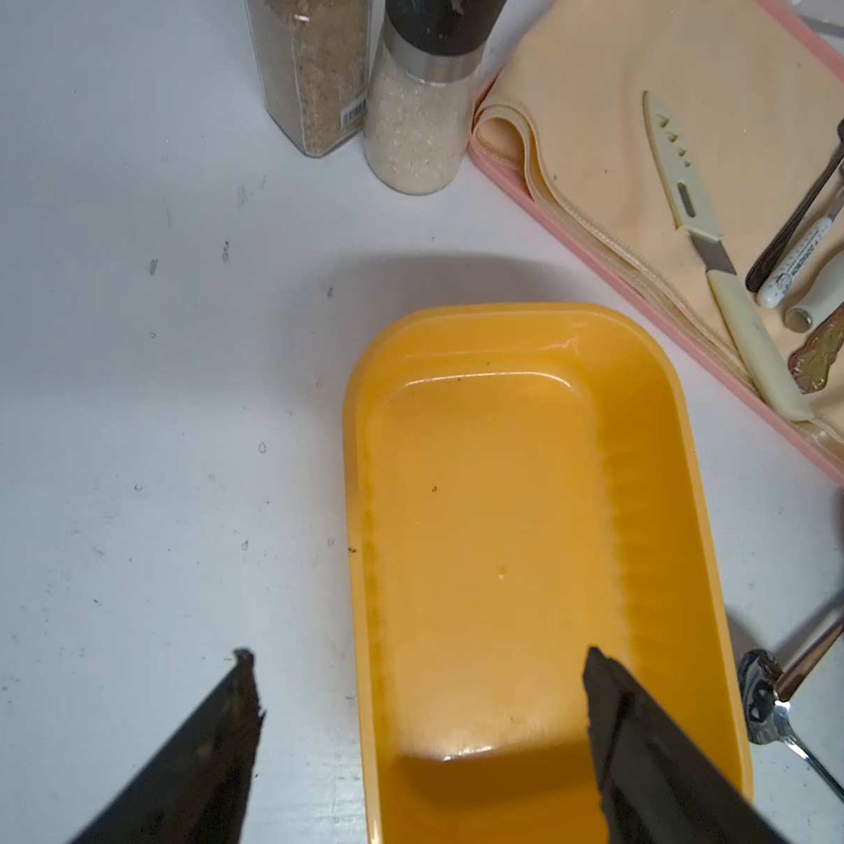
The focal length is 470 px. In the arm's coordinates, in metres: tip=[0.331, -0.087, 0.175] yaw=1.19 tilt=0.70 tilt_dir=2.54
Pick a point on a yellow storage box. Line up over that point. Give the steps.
Yellow storage box: at (518, 511)
Going straight down, the gripper lands at: (367, 581)
Gap right in the picture ≈ 0.085 m
Gap up in the picture ≈ 0.033 m
Picture right, in the arm's axes = (cos(yaw), sin(yaw)) = (cos(1.19), sin(1.19)) = (0.372, 0.928)
Picture up, in the arm's axes = (-sin(yaw), cos(yaw)) = (-0.928, 0.372)
Move = gap right × picture right + gap up × picture up = 0.085 × (0.372, 0.928) + 0.033 × (-0.928, 0.372) = (0.001, 0.091) m
Goal = tip + move = (0.331, -0.087) + (0.001, 0.091) = (0.332, 0.004) m
Distance to move = √(0.001² + 0.091²) = 0.091 m
Lined up to begin with (within 0.02 m)? 0.091 ≥ 0.02, so no
